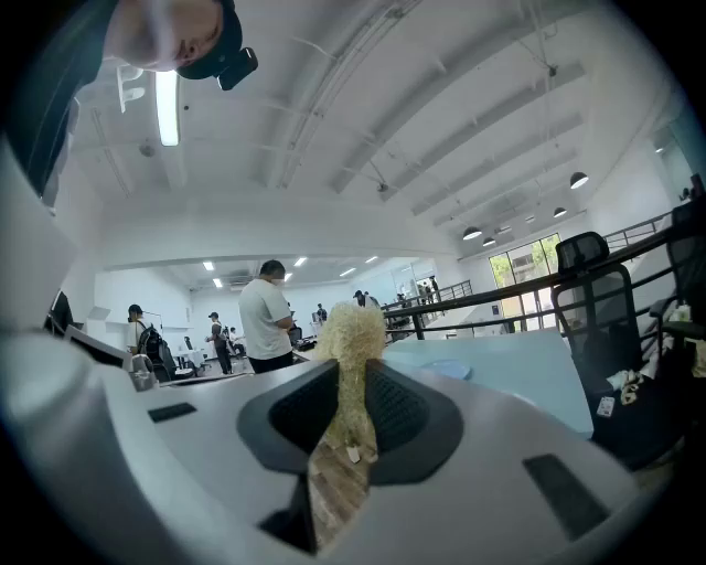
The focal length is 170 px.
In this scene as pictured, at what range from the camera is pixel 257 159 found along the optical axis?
6.935 ft

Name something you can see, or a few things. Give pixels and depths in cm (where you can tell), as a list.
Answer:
- plate (447, 368): 67.4 cm
- sponge (350, 330)

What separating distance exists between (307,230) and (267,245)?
0.805 meters

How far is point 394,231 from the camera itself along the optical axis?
4.659m

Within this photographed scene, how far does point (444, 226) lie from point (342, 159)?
18.127 feet

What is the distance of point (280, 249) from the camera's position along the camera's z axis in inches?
97.35

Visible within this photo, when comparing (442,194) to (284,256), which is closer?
(284,256)

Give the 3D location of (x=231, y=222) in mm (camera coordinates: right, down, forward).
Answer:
(-1848, -752, 2106)

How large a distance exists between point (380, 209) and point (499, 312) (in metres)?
8.211

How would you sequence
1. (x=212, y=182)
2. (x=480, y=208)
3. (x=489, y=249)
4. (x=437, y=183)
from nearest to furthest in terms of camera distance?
(x=212, y=182) → (x=437, y=183) → (x=480, y=208) → (x=489, y=249)

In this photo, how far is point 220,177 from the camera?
6.775 ft

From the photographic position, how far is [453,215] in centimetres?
553.7

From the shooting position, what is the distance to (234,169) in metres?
2.082

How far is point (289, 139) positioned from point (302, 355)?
2816 mm

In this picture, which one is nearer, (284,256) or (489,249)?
(284,256)

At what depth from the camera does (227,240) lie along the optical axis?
2.018 meters

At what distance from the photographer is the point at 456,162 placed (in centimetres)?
331.9

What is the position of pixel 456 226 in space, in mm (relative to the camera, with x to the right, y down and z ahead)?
(4560, -1993, 6423)
